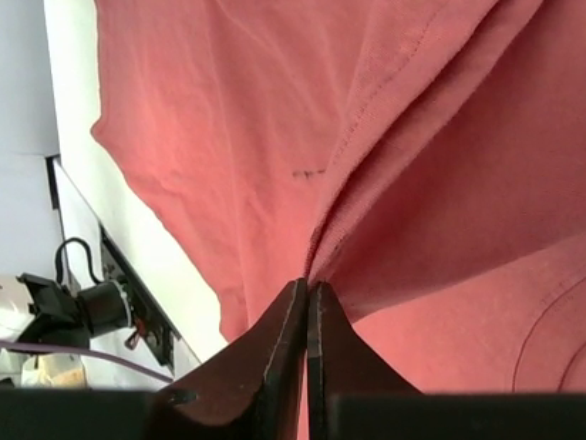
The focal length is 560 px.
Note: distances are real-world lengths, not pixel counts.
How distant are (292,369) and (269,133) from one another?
0.302 meters

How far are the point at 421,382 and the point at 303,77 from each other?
191mm

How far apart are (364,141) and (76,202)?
79.1 cm

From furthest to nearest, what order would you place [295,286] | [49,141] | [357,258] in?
[49,141], [357,258], [295,286]

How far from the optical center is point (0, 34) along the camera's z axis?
790 mm

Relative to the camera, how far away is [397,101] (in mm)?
160

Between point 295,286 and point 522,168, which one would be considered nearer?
point 295,286

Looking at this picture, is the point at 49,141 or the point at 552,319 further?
the point at 49,141

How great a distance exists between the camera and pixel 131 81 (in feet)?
1.826

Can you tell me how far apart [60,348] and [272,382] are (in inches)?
25.71

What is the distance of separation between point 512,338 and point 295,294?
162 mm

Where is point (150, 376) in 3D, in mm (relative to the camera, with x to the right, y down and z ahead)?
(-185, 204, 734)

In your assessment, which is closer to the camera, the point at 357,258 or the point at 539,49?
the point at 357,258

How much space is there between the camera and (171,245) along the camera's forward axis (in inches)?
22.95

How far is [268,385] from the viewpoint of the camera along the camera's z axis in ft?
0.265

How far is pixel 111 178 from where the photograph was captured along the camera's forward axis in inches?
27.49

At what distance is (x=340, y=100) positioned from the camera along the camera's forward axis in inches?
12.25

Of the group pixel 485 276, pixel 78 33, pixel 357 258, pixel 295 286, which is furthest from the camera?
pixel 78 33

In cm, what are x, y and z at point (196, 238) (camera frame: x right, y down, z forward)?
(-8.4, 1.7, 50.1)

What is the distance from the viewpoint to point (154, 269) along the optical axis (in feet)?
2.115

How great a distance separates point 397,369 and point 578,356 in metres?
0.121

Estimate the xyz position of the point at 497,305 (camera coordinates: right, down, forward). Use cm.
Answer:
(9.6, 4.0, 25.5)

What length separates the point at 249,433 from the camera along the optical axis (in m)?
0.046
